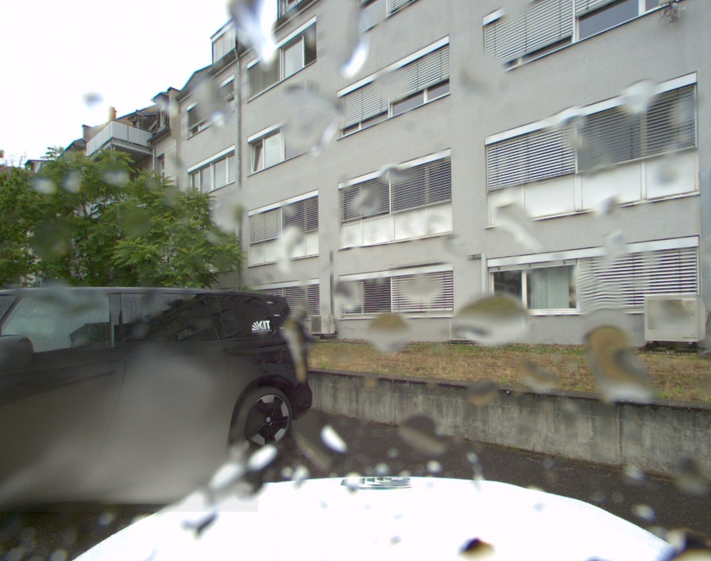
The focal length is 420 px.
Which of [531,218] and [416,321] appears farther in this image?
[416,321]

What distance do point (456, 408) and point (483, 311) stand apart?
5913 mm

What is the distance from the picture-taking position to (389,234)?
43.0 feet

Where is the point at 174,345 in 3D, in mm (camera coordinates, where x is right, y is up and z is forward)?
(-1743, -626, 4130)

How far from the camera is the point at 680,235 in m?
8.06

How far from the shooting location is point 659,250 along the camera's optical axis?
8320mm

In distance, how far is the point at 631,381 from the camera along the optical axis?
15.4 ft

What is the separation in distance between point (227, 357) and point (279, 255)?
12400 millimetres

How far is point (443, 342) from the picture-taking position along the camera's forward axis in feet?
35.5

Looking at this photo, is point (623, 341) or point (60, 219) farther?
point (60, 219)

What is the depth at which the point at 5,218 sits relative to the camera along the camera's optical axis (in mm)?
13635

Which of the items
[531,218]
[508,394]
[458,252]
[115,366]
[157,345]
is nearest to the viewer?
[115,366]

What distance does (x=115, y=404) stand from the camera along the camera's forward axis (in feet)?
12.0

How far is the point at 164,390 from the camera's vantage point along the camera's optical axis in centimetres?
405

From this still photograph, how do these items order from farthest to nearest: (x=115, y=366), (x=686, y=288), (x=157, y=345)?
(x=686, y=288) → (x=157, y=345) → (x=115, y=366)

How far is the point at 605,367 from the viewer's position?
18.4 feet

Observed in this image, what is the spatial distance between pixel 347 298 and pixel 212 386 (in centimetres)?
1143

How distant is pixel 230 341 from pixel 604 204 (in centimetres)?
844

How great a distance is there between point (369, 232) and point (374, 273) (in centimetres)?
136

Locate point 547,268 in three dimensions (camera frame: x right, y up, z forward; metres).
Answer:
(4.61, 0.27, 10.05)

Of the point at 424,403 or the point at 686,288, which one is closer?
the point at 424,403

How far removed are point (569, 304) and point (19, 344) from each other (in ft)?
32.9

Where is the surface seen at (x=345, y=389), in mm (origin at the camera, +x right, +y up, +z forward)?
(-146, -1647, 6352)
